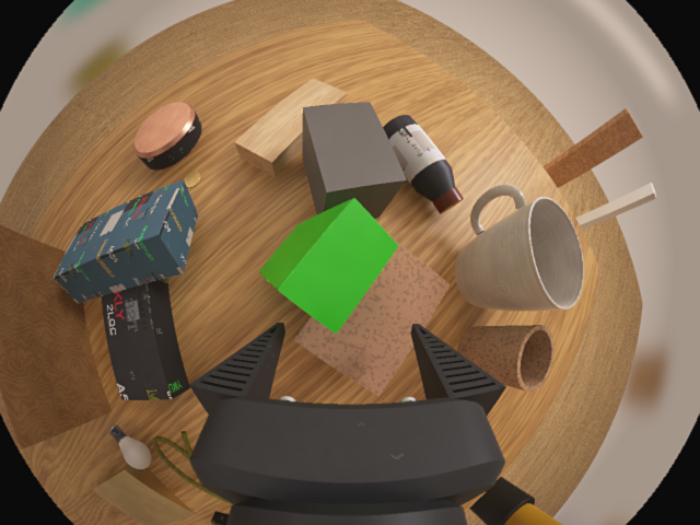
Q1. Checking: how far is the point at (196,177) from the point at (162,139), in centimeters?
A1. about 6 cm

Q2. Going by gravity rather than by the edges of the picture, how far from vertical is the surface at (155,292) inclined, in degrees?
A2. about 0 degrees

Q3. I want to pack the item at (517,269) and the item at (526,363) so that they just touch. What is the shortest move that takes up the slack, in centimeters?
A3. about 1 cm

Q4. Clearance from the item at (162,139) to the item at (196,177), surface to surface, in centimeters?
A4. about 2 cm

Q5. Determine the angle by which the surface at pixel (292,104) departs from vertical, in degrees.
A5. about 90 degrees

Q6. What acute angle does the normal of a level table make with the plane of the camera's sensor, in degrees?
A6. about 75 degrees

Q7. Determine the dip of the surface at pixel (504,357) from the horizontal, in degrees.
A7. about 89 degrees

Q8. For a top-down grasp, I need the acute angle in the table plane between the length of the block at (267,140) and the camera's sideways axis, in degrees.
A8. about 59 degrees

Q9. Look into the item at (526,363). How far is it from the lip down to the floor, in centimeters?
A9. about 8 cm

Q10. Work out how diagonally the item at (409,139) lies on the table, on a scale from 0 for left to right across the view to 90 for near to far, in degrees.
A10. about 59 degrees

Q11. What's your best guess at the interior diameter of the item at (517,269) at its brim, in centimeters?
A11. about 9 cm

